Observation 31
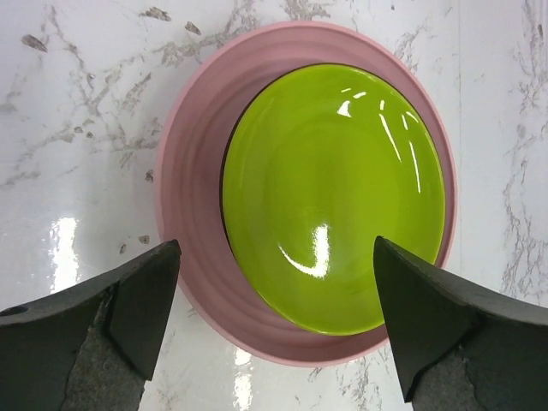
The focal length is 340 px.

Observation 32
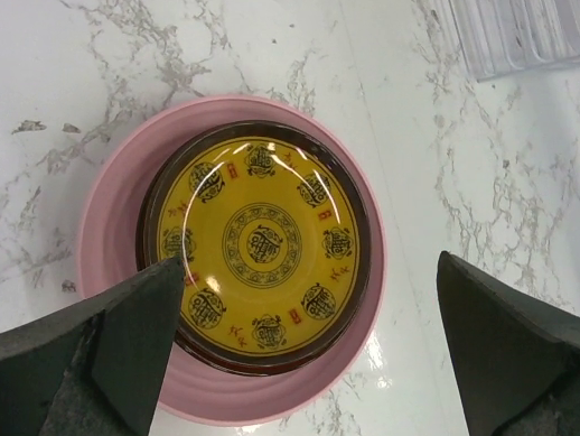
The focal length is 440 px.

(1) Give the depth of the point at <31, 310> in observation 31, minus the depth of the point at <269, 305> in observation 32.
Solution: -204 millimetres
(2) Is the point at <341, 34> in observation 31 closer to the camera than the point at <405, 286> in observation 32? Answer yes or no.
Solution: yes
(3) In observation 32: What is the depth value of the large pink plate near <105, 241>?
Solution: approx. 234 millimetres
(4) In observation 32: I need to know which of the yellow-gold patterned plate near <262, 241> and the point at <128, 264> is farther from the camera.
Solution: the yellow-gold patterned plate near <262, 241>
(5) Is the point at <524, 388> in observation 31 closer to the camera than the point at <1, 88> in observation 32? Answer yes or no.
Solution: yes
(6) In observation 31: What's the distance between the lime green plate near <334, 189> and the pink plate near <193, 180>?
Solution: approx. 86 millimetres
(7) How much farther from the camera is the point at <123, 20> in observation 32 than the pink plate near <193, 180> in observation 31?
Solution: 110 millimetres
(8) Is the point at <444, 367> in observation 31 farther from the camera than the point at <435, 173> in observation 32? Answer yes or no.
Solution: no
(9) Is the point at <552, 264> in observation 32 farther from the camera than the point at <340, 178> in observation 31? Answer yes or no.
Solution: yes
